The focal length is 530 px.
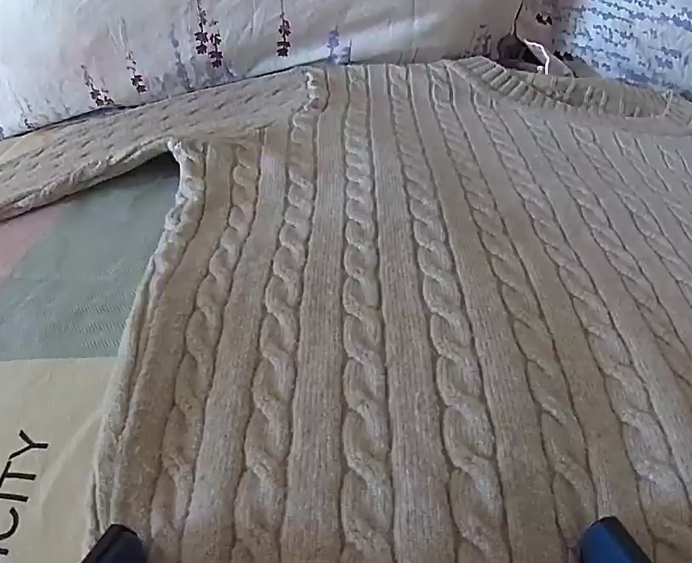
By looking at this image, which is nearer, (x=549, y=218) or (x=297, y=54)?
(x=549, y=218)

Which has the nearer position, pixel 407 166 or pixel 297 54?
pixel 407 166

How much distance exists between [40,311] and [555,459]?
198mm

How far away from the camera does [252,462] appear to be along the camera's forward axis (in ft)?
0.40

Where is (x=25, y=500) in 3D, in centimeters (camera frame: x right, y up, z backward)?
(-9.5, -5.8, -12.2)

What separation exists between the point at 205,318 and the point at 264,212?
2.87 inches

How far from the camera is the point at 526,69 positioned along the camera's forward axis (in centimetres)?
39.5

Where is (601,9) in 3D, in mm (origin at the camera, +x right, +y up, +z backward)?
(211, 248, -374)

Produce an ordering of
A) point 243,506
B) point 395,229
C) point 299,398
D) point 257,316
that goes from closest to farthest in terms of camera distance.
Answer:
point 243,506, point 299,398, point 257,316, point 395,229

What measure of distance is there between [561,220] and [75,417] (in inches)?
8.21

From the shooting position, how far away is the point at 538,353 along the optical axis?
15.0 centimetres

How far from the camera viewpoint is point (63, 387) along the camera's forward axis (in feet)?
0.52

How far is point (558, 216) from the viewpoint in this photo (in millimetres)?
225

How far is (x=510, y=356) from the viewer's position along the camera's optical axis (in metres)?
0.15

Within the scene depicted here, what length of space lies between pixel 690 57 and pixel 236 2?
1.232ft

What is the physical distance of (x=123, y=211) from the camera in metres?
0.26

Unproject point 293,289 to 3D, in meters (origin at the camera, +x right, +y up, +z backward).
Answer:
(-0.017, -0.002, -0.177)

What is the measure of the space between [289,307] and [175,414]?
0.05m

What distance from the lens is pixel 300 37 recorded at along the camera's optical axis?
376 mm

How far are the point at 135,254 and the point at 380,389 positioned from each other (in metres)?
0.14

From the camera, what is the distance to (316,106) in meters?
0.34

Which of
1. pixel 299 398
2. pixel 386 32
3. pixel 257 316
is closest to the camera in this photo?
pixel 299 398

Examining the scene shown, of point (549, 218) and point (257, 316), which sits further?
point (549, 218)
